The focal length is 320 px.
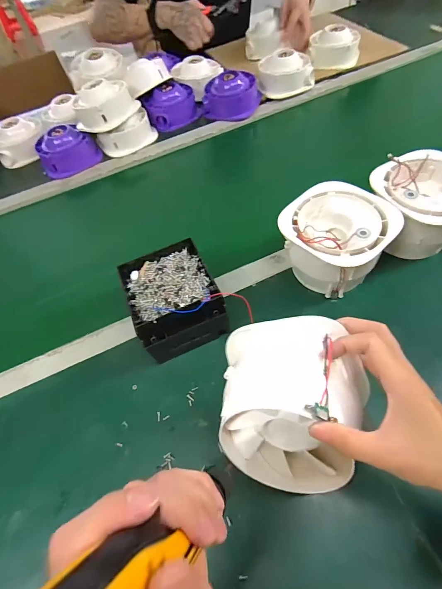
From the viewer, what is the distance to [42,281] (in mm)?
827

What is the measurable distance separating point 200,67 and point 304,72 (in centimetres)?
27.6

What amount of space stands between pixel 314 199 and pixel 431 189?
188mm

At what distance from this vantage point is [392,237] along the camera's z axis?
1.314 ft

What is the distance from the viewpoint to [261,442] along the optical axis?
300 millimetres

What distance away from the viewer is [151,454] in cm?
38.1

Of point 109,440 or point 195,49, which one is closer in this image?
point 109,440

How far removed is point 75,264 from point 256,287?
58.3 cm

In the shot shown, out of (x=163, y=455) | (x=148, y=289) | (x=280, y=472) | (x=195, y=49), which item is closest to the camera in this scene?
(x=280, y=472)

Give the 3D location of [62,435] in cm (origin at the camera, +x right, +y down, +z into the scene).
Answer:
(-20.8, 18.4, 41.3)

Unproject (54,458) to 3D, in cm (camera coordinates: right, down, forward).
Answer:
(-21.1, 20.8, 39.9)

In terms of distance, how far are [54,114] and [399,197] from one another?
84.3cm

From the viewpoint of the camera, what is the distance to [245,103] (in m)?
0.772

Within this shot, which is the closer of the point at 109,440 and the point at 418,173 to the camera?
the point at 109,440

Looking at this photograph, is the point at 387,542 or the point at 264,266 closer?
the point at 387,542

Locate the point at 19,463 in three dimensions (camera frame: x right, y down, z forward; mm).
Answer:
(-255, 214, 399)

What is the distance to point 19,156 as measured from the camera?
773 millimetres

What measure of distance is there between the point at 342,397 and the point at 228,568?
0.212 meters

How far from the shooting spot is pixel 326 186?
470 millimetres

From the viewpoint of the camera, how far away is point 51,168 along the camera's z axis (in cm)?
72.0

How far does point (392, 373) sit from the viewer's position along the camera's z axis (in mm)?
234

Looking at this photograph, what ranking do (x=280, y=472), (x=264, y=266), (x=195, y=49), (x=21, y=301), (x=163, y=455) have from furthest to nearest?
(x=195, y=49)
(x=21, y=301)
(x=264, y=266)
(x=163, y=455)
(x=280, y=472)

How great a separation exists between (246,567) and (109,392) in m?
0.253
